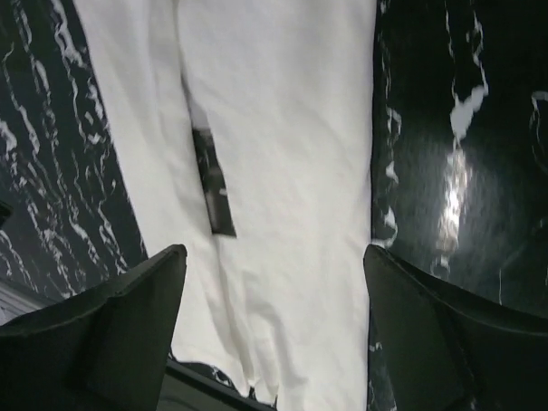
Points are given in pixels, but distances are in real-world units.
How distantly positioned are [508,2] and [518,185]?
93 mm

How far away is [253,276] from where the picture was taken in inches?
12.89

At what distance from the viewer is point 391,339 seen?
114 mm

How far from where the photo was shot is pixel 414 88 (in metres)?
0.196

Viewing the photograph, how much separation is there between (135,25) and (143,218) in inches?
7.09

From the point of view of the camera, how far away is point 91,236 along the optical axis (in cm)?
43.5

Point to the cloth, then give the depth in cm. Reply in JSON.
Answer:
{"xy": [283, 92], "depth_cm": 23.2}

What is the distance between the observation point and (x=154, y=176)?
0.324 m

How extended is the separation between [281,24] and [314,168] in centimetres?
9.3

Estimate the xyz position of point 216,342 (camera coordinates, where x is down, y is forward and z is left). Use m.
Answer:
(0.155, 0.400, 0.065)

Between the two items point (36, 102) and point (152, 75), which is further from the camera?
point (36, 102)

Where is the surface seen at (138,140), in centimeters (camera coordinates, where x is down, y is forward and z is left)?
(-5.7, 31.5, 12.0)

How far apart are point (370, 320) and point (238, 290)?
0.128 meters

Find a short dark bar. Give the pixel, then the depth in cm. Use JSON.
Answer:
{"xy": [216, 192], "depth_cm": 30.3}

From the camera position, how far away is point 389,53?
0.637 ft

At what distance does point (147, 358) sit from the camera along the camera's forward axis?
10.4 centimetres

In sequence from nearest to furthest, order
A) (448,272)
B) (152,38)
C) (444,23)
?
(444,23), (448,272), (152,38)

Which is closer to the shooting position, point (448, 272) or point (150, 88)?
point (448, 272)

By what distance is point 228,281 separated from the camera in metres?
0.348
